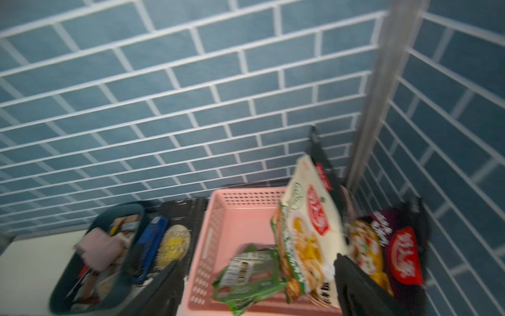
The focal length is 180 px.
In this image, the depth of the purple packet @ [404, 254] is roughly ten inches.
Seen from the wrist camera, the purple packet @ [404, 254] is offset from the fingertips by nine inches to the right.
